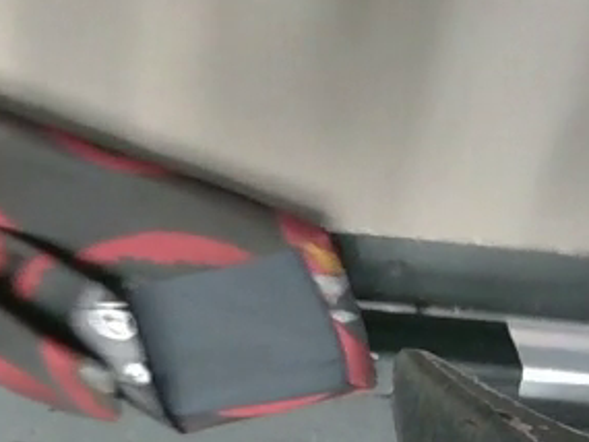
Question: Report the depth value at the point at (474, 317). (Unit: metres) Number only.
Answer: 0.227

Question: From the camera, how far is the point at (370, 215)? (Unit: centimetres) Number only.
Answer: 19.8

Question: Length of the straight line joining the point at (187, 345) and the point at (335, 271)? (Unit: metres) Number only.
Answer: 0.048

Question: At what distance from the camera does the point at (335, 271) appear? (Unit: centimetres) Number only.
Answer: 20.2

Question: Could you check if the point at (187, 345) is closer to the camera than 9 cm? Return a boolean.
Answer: false

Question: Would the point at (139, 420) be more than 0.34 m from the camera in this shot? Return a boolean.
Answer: false

